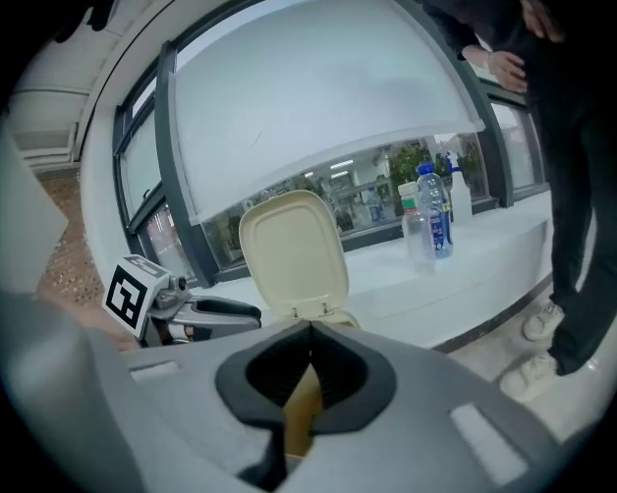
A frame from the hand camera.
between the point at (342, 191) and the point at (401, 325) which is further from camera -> point at (342, 191)
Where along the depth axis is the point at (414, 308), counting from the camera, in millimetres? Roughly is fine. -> 304
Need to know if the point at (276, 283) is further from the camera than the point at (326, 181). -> no
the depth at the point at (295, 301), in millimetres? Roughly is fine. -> 296
